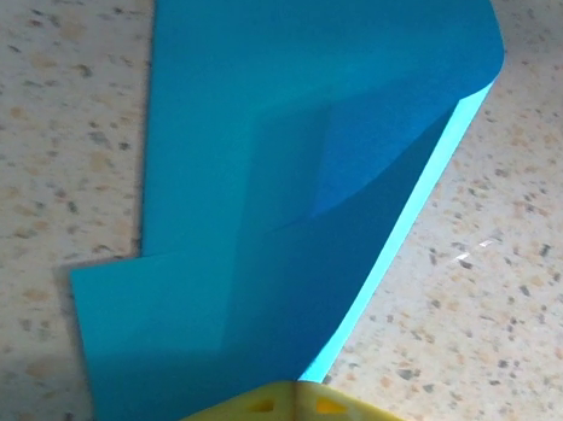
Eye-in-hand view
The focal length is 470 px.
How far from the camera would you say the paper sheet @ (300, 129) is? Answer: It's roughly 12.4 cm from the lens.
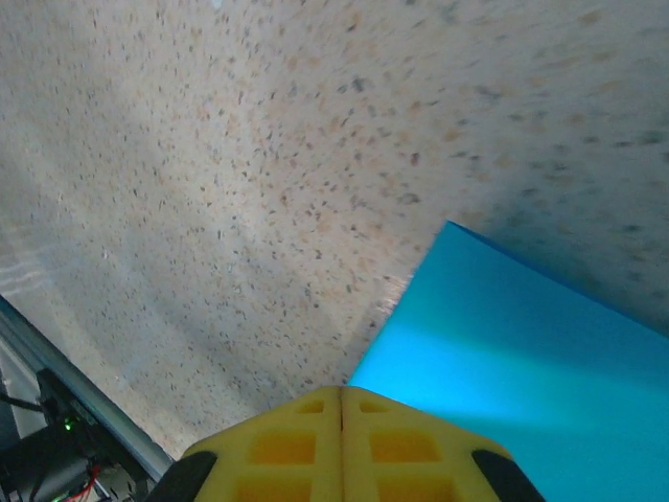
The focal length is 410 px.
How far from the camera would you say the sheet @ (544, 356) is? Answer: It's roughly 10.9 cm from the lens.
